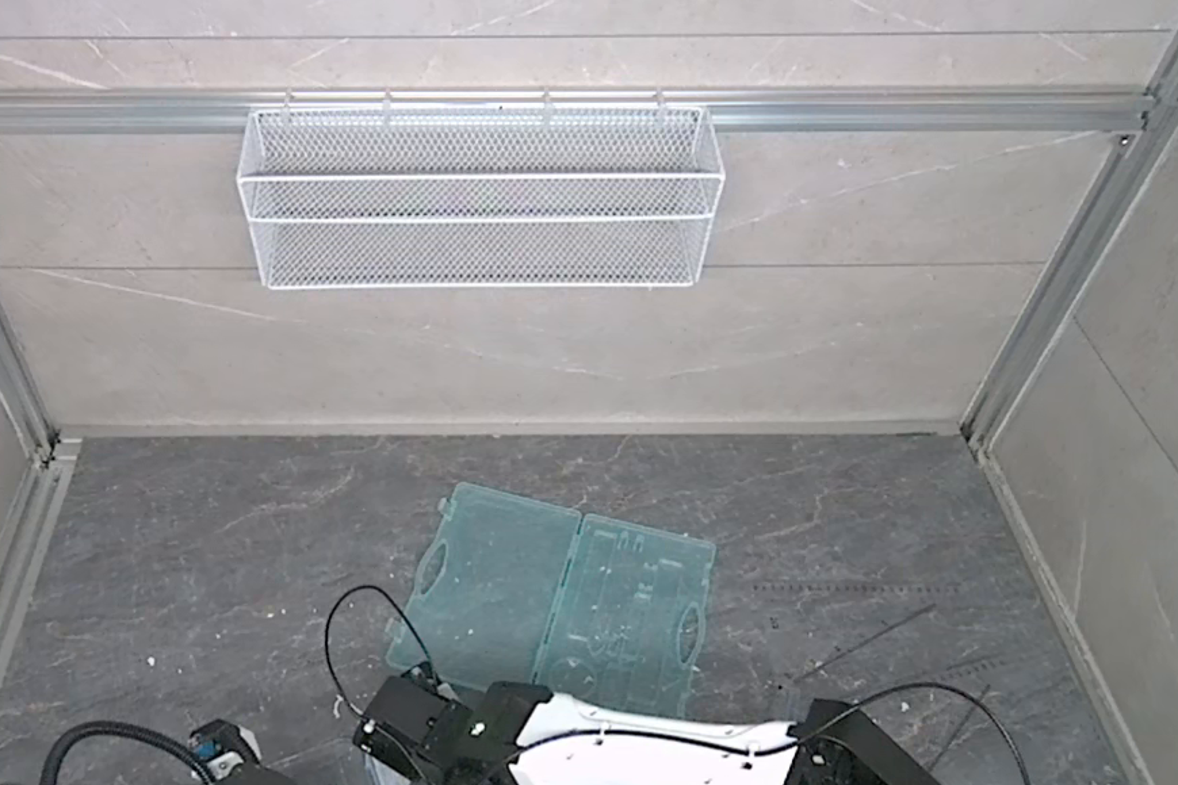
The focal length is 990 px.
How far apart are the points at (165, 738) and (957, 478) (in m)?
0.970
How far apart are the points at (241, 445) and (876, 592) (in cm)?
76.2
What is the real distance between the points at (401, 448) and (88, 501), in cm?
37.8
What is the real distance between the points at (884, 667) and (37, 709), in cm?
86.9
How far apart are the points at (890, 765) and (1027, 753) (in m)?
0.547
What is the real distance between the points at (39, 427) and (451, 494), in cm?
53.2
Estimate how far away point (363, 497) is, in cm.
117.7
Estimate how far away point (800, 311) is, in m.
1.139
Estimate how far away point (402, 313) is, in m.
1.138
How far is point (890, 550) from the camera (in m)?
1.122
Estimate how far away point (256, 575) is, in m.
1.097
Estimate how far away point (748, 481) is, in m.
1.185
